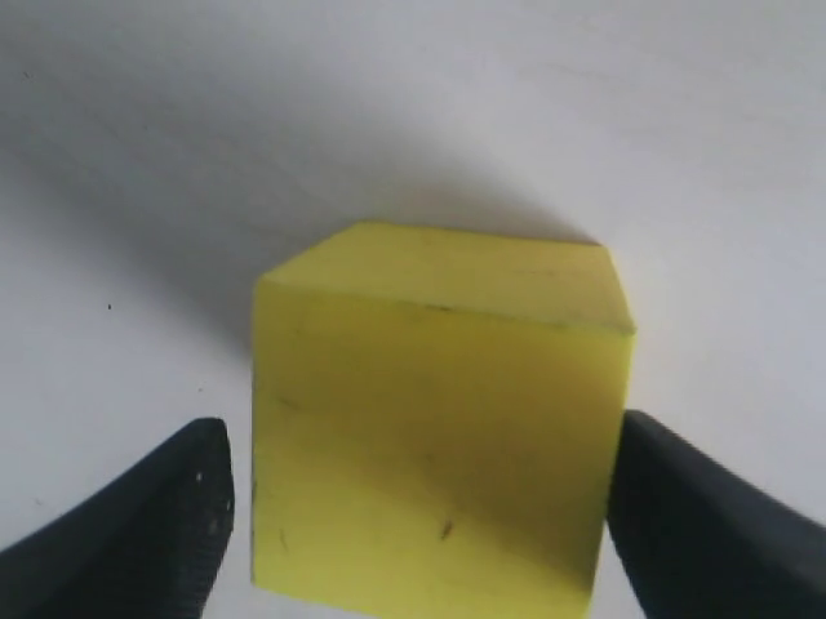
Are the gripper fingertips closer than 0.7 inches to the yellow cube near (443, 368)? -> No.
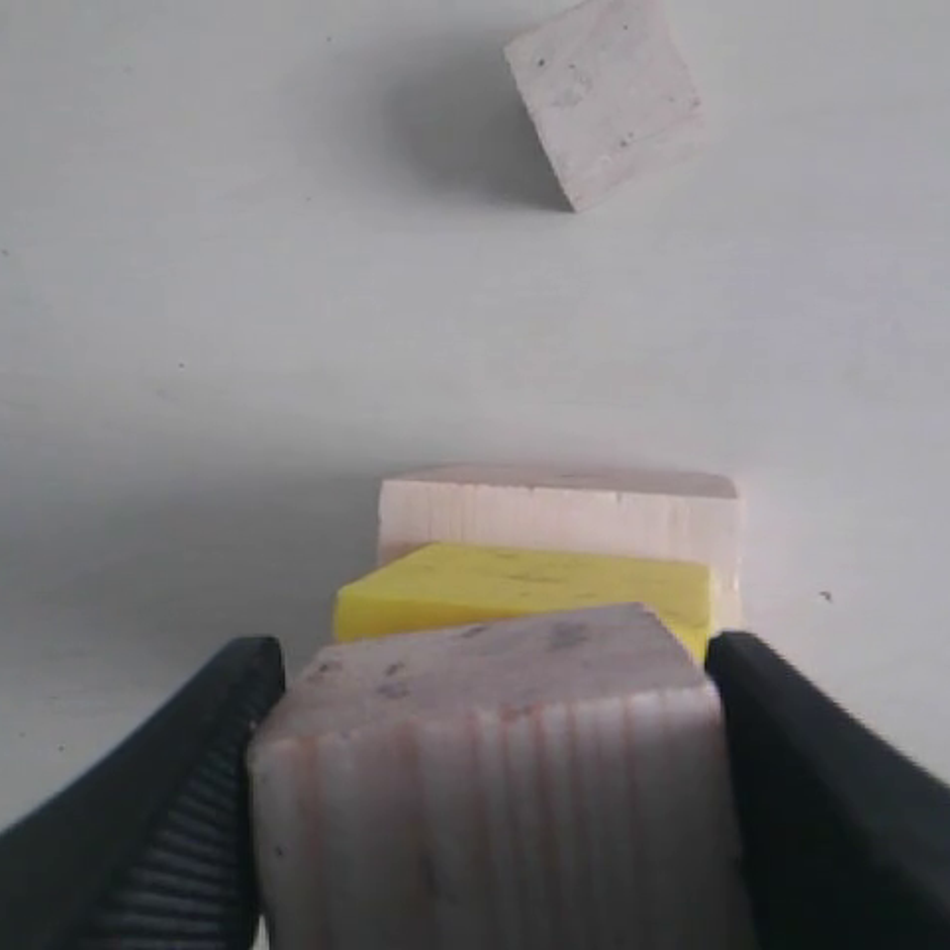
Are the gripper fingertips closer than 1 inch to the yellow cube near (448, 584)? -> No.
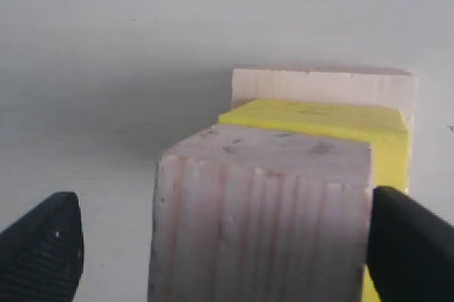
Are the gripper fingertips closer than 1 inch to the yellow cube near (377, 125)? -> No.
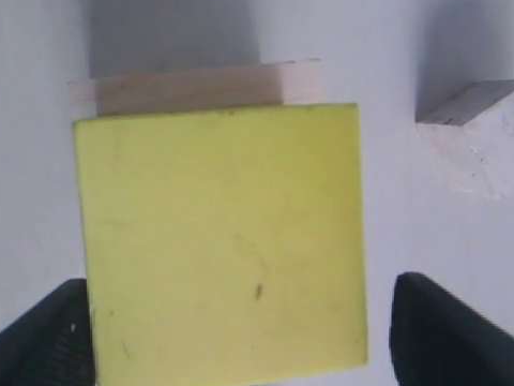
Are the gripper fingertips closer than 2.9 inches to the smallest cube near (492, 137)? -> No.
